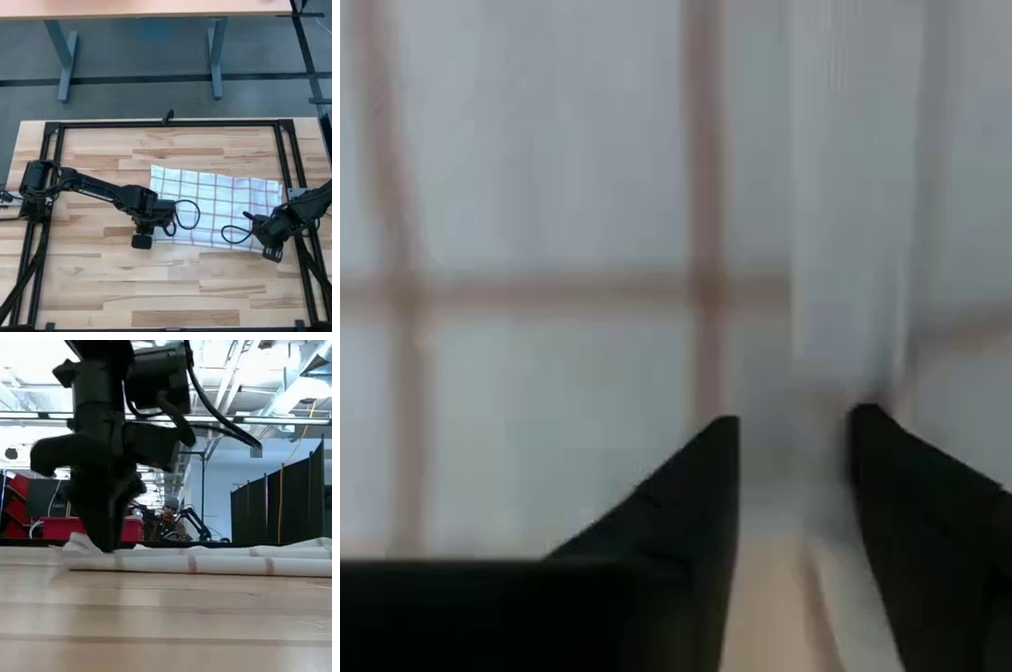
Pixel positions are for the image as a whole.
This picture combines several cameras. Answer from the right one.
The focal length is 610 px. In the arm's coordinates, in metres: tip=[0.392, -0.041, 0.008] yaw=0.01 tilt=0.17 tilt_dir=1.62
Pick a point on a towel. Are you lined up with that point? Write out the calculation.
Towel: at (798, 404)
Where the gripper would land: (799, 425)
Gap right in the image ≈ 0.000 m
Gap up in the image ≈ 0.005 m
Image right, in the arm's axes = (cos(yaw), sin(yaw)) = (cos(0.01), sin(0.01)) = (1.000, 0.010)
Image up, in the arm's axes = (-sin(yaw), cos(yaw)) = (-0.010, 1.000)
Move = gap right × image right + gap up × image up = 0.000 × (1.000, 0.010) + 0.005 × (-0.010, 1.000) = (0.000, 0.005) m
New position = tip + move = (0.392, -0.041) + (0.000, 0.005) = (0.392, -0.036) m
Length of the move = √(0.000² + 0.005²) = 0.005 m
Lined up (within 0.02 m)? 0.005 < 0.02, so yes
